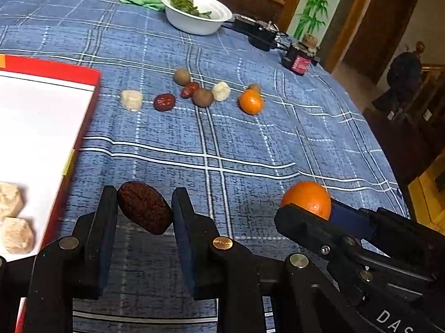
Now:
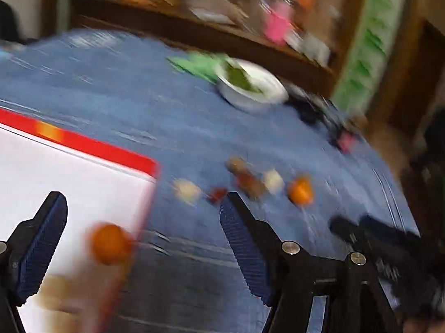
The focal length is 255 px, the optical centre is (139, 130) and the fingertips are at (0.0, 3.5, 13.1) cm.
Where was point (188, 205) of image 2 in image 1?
[134, 112]
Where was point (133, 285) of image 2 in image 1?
[81, 187]
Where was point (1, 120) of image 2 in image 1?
out of view
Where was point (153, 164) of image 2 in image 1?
[97, 76]
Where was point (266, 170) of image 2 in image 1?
[214, 81]
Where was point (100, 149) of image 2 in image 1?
[45, 68]
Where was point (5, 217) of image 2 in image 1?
out of view
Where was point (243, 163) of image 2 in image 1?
[190, 75]
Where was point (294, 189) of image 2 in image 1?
[244, 97]
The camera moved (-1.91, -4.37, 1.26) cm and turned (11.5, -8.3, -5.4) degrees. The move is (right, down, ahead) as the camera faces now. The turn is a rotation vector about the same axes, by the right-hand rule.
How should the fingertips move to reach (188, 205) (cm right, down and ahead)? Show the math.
Same point in image 1: (134, 112)
Lens distortion: too large to triangulate
Depth by eye: about 25.7 cm
Right of the camera: about 5.2 cm
Down from the camera: about 7.9 cm
From the fingertips = (right, down, depth) - fingertips = (5.2, 7.9, 25.7) - (0.0, 3.5, 13.1) = (5.2, 4.4, 12.6) cm
Would the fingertips close on that exact spot? no
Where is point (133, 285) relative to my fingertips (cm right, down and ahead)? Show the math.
Same point in image 1: (81, 187)
Lens distortion: too large to triangulate
Depth by eye: about 17.7 cm
Right of the camera: about -0.5 cm
Down from the camera: about 12.5 cm
From the fingertips = (right, down, depth) - fingertips = (-0.5, 12.5, 17.7) - (0.0, 3.5, 13.1) = (-0.5, 9.0, 4.6) cm
Would the fingertips close on that exact spot? no
